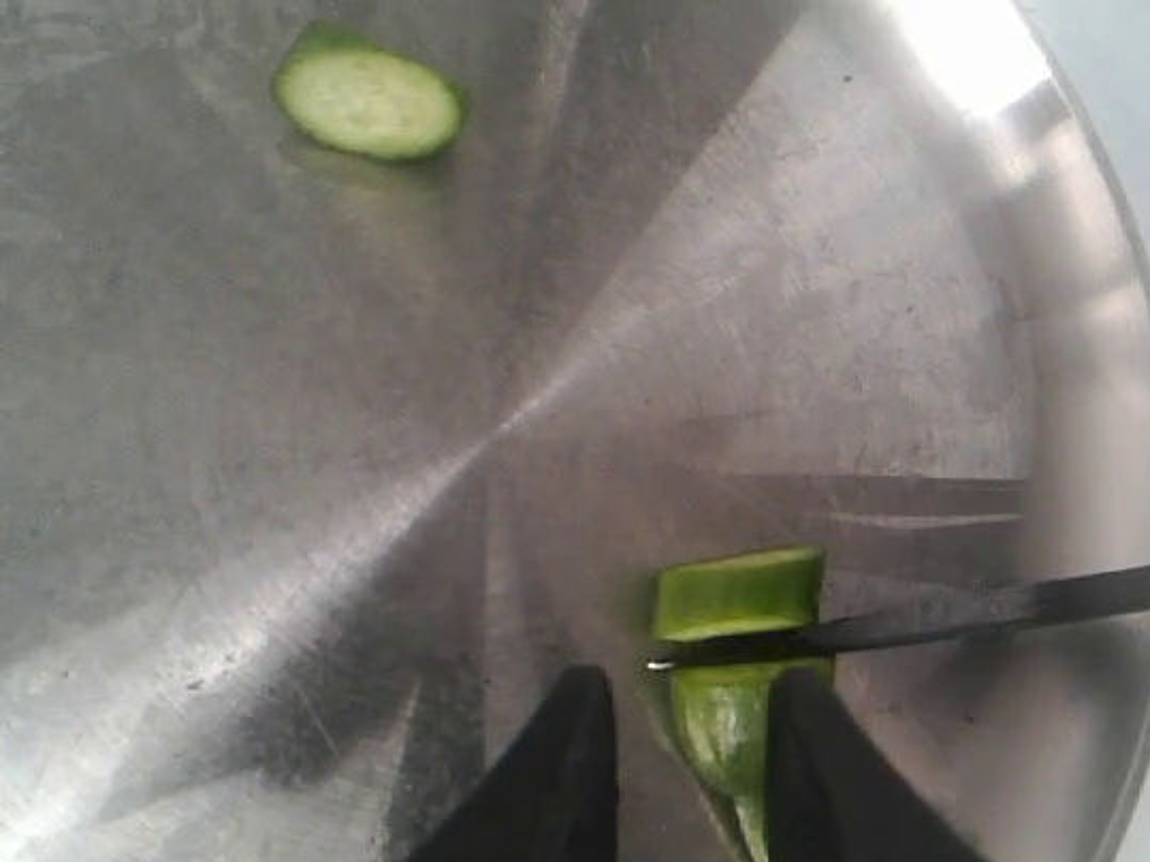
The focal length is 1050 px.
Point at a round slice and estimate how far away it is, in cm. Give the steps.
Position in the image: (365, 97)
Edge pixels: (345, 152), (389, 52)
Apparent size = √((389 − 345)² + (152 − 52)²) = 109 px
True size ≈ 1.7 cm
Depth = focal length × true size / apparent size = 1050 × 1.7 / 109 = 16.4 cm
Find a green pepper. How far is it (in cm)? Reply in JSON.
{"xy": [737, 681], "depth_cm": 15.6}
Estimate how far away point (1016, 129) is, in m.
0.212
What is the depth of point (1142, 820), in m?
0.197
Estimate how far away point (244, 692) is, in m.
0.153
